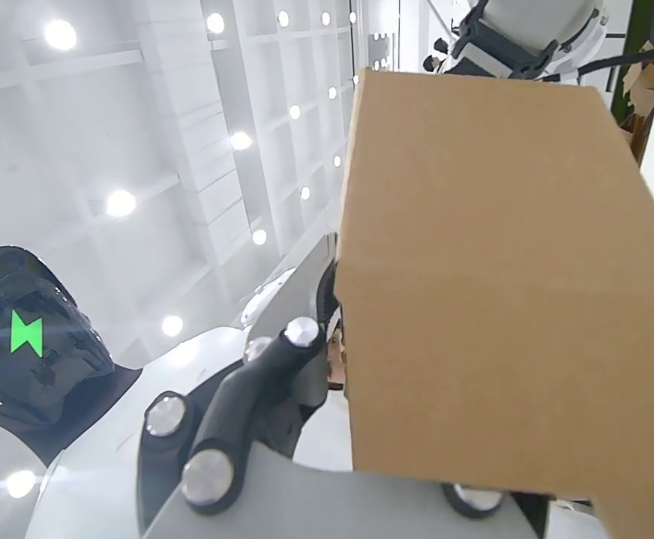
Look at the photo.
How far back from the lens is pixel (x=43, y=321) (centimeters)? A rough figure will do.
44

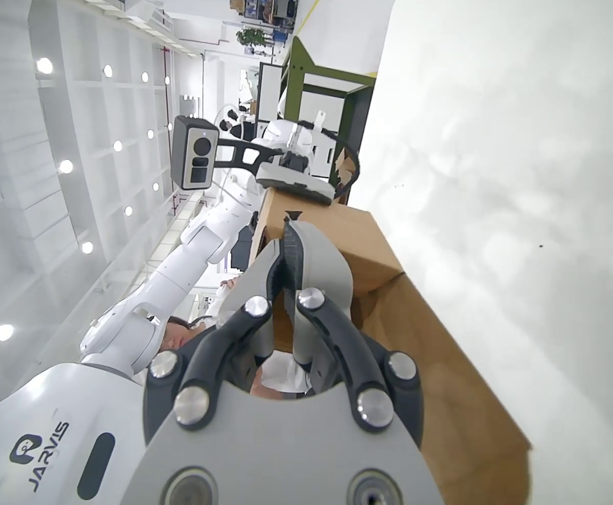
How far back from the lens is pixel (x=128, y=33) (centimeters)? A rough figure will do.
377

